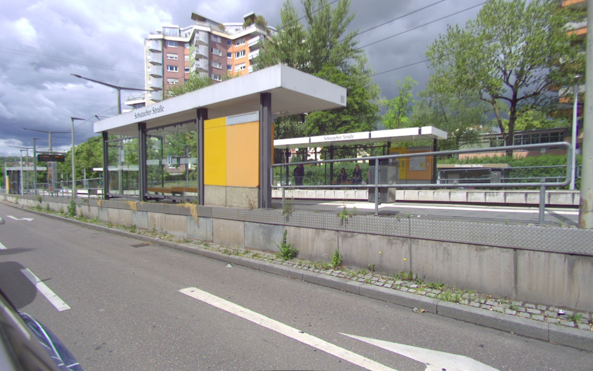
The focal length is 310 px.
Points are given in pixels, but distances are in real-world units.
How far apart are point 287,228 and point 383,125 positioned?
196 feet

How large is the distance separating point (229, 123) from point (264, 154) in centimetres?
131

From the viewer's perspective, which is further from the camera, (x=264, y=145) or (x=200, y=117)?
(x=200, y=117)

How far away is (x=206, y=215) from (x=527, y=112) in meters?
29.1

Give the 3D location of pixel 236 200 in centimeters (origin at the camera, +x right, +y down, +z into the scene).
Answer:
(-122, 35, 683)

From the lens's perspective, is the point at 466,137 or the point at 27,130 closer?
the point at 466,137

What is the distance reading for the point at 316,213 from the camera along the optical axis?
5316 mm

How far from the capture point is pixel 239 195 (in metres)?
6.75

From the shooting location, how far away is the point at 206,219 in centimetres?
752

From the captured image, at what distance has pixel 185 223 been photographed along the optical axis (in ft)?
27.0

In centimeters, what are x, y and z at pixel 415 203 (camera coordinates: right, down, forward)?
(250, 38, 622)

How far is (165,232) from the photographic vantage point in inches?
352

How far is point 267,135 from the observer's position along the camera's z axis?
6.16 meters

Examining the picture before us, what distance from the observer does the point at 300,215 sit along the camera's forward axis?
5571 millimetres

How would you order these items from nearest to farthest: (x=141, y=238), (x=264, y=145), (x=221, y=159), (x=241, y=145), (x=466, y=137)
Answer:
(x=264, y=145), (x=241, y=145), (x=221, y=159), (x=141, y=238), (x=466, y=137)

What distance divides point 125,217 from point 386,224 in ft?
32.1

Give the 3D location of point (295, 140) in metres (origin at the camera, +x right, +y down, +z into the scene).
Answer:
(0.18, -2.43, 17.40)

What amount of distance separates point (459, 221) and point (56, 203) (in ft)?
68.9

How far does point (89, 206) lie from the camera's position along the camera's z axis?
13.7 metres

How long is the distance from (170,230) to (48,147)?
49.8 meters

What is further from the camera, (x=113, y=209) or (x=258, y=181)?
(x=113, y=209)

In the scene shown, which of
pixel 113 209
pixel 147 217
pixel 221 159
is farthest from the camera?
pixel 113 209

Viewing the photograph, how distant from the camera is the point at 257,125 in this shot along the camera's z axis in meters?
6.35
